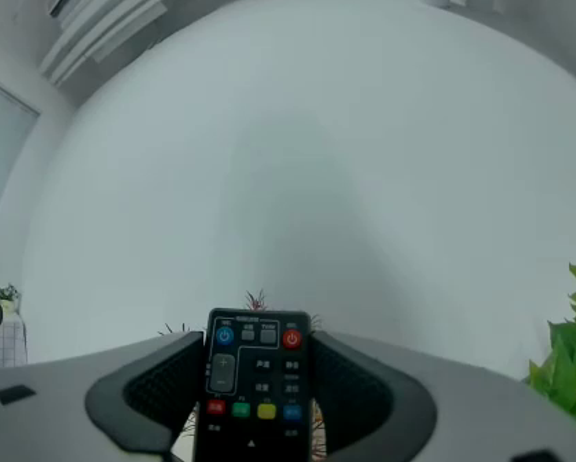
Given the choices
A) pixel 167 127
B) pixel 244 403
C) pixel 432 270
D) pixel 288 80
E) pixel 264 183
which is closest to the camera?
pixel 244 403

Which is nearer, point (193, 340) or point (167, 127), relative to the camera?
point (193, 340)

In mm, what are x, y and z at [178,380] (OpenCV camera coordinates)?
(-48, 69, 74)

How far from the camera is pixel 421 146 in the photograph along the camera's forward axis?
0.341m

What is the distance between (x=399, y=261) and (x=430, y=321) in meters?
0.096

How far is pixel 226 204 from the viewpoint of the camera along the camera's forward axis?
406 millimetres

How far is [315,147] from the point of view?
0.393m

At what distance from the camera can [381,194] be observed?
0.334 m

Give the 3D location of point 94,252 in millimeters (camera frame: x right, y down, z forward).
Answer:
(-595, 67, 480)

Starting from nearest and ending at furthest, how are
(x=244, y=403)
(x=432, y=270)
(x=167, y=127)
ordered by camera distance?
(x=244, y=403) → (x=432, y=270) → (x=167, y=127)

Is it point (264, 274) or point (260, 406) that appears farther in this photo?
point (264, 274)

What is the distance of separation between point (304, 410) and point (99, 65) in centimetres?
261.9

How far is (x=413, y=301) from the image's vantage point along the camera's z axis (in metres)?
0.274

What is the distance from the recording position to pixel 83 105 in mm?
1195

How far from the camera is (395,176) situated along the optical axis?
13.29 inches

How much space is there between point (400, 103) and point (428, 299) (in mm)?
374

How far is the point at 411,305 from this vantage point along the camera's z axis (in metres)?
0.273

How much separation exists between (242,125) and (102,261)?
0.549m

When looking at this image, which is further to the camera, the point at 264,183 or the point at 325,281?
the point at 264,183

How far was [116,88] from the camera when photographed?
0.933 metres

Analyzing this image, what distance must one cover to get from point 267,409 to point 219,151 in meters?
0.489

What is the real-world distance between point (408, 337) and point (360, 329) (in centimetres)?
7.0

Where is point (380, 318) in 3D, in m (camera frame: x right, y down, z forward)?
(0.133, 0.122, 0.278)
